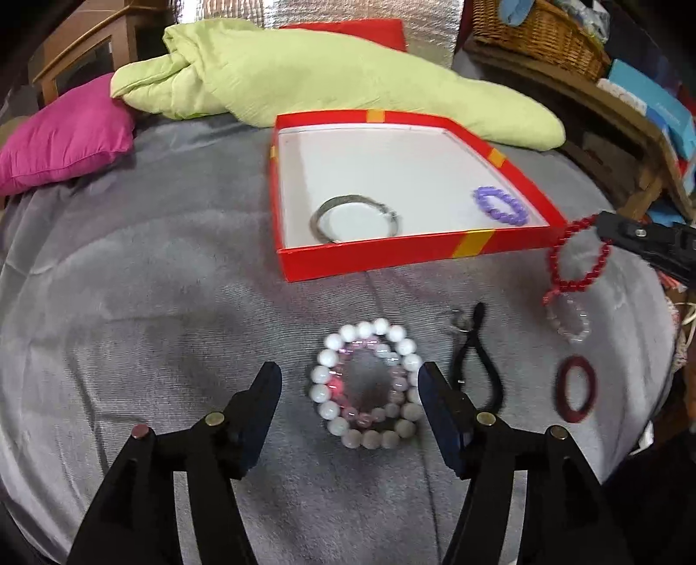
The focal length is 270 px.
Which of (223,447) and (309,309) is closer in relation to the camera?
(223,447)

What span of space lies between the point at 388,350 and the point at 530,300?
12.2 centimetres

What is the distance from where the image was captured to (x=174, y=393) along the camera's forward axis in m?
0.120

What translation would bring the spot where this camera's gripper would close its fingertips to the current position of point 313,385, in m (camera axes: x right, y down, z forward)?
(-0.017, 0.010, 0.002)

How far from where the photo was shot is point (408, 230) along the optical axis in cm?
19.7

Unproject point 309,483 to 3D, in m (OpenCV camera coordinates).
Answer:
(-0.018, 0.089, 0.105)

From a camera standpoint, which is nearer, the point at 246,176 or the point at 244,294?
the point at 244,294

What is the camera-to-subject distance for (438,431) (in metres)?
0.084

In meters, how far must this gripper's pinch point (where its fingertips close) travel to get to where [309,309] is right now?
0.045

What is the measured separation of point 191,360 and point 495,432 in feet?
0.495

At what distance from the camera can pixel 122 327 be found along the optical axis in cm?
13.9

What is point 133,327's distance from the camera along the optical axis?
5.50 inches

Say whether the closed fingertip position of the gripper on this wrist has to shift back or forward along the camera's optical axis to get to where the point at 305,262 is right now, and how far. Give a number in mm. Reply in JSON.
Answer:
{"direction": "forward", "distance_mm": 27}

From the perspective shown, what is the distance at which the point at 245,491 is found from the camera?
0.098 m

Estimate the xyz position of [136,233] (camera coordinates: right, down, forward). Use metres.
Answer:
(-0.201, -0.062, 0.190)

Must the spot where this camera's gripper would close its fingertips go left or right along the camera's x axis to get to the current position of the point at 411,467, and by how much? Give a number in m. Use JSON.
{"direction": "right", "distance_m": 0.032}

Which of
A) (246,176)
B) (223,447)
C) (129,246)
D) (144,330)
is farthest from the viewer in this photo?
(246,176)

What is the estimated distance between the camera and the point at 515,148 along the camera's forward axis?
38.3 centimetres

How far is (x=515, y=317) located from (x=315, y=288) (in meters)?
0.139

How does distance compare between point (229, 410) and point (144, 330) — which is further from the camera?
point (144, 330)

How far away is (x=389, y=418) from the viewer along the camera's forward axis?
0.125m

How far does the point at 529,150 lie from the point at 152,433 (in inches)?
25.51

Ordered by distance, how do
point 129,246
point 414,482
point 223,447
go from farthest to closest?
point 129,246 → point 414,482 → point 223,447

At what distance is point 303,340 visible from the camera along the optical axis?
0.146 metres

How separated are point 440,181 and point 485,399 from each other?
0.696ft

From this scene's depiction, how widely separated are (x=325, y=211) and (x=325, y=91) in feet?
0.818

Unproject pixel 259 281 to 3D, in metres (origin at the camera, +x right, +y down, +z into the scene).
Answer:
(-0.057, -0.011, 0.167)
